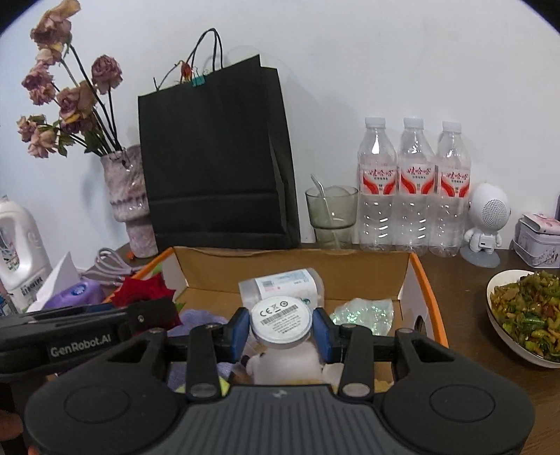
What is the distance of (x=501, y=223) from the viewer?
0.309 meters

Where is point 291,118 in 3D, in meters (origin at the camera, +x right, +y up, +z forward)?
(0.018, 0.233, 0.412)

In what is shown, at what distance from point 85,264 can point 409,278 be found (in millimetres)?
1081

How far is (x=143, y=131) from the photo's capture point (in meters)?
0.376

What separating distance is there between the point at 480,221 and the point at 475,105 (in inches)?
7.97

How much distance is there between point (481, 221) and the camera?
1.079 ft

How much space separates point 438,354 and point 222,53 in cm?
53.7

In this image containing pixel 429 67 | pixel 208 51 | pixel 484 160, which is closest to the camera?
pixel 429 67

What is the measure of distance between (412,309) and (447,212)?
21.5 centimetres

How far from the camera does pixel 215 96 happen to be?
33.0 cm

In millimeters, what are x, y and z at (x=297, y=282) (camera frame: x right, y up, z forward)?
(16, -31, 261)

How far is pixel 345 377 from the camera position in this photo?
0.205 feet

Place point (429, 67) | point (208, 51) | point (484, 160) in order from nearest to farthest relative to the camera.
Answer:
point (429, 67) → point (484, 160) → point (208, 51)

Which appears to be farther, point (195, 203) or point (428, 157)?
point (195, 203)

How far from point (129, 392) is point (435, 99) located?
0.491m

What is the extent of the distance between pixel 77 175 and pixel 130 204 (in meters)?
0.446

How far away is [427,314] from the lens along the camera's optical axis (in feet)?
0.643

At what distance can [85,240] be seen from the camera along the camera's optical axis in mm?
765

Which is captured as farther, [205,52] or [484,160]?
[205,52]

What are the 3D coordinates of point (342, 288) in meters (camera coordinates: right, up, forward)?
(0.076, -0.045, 0.316)

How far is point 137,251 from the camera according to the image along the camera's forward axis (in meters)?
0.516

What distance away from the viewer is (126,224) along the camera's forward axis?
19.49 inches
